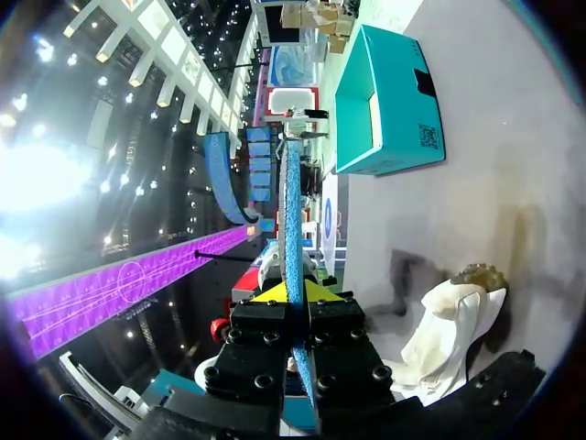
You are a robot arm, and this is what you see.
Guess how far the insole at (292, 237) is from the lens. 0.10 m
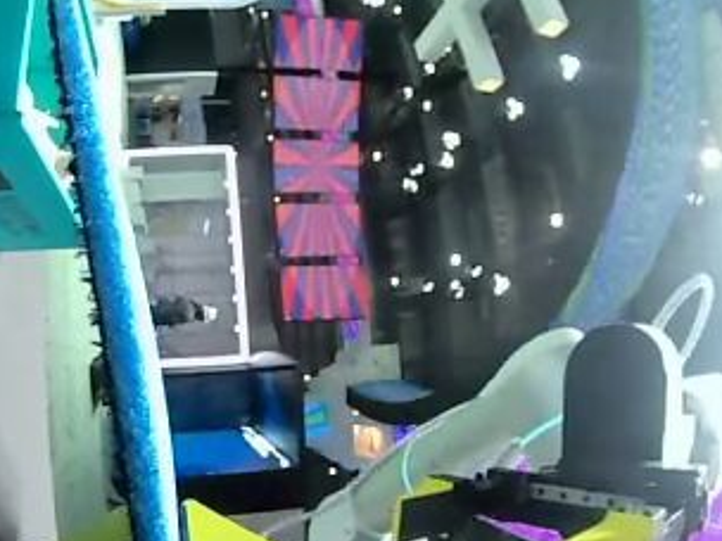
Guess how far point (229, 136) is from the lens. 7.37 m
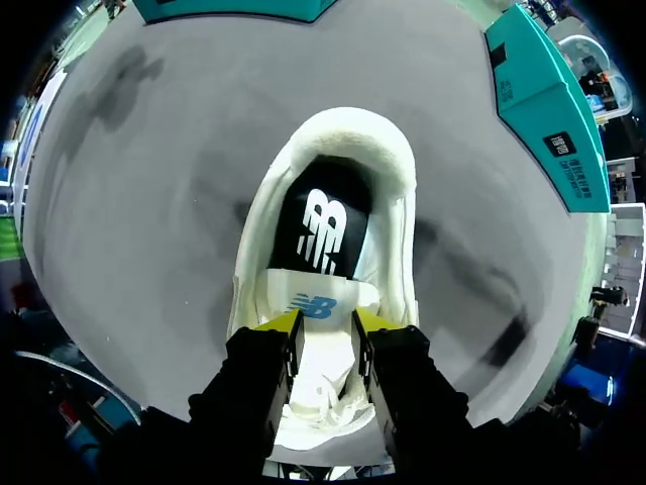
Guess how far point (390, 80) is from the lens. 0.19 m
